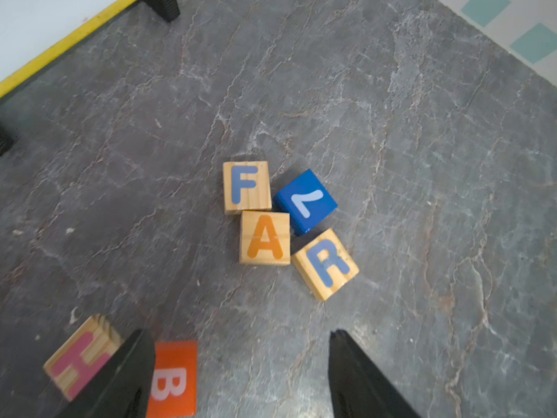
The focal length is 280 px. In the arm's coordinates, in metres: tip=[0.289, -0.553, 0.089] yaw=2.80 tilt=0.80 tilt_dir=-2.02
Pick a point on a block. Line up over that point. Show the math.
Block: at (264, 237)
Going straight down, the gripper lands at: (226, 322)
Gap right in the image ≈ 0.022 m
Gap up in the image ≈ 0.046 m
Image right, in the arm's axes = (cos(yaw), sin(yaw)) = (cos(2.80), sin(2.80)) = (-0.942, 0.335)
Image up, in the arm's axes = (-sin(yaw), cos(yaw)) = (-0.335, -0.942)
Move = gap right × image right + gap up × image up = 0.022 × (-0.942, 0.335) + 0.046 × (-0.335, -0.942) = (-0.036, -0.036) m
New position = tip + move = (0.289, -0.553) + (-0.036, -0.036) = (0.253, -0.589) m
Length of the move = √((-0.036)² + (-0.036)²) = 0.051 m
Lined up to begin with (within 0.02 m)? 0.051 ≥ 0.02, so no
